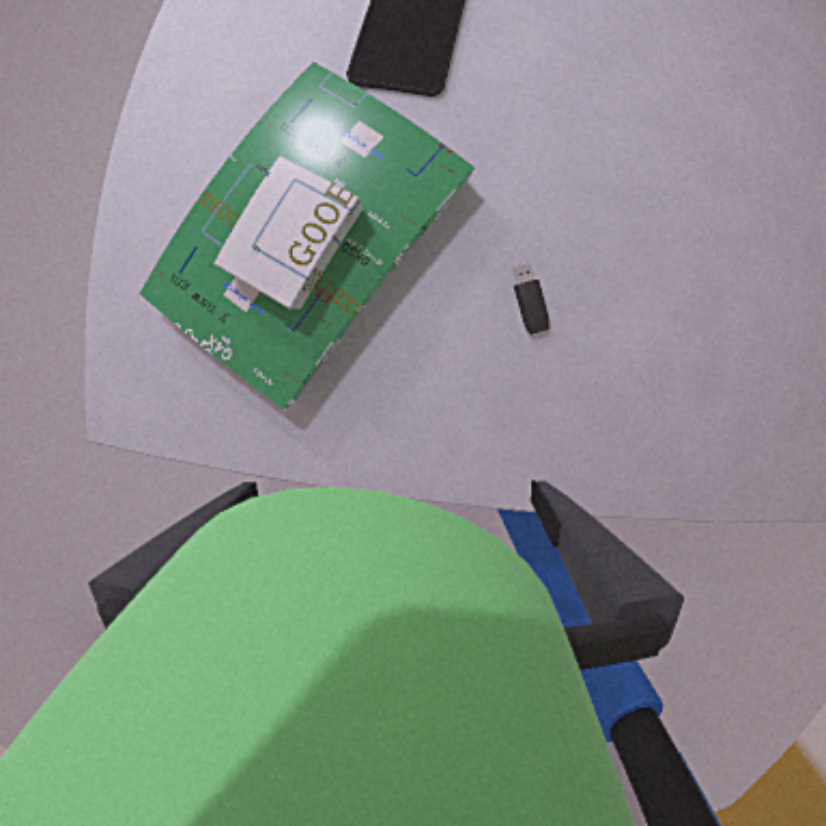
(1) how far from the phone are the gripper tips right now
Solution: 30.1cm
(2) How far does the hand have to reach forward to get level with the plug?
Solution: 14.0cm
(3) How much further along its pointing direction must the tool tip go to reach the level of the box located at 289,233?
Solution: 8.0cm
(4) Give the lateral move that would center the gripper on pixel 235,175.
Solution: Left by 10.8cm
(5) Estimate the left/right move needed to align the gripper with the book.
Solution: Left by 1.6cm
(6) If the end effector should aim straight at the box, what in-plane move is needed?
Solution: Left by 6.2cm / up by 11.3cm
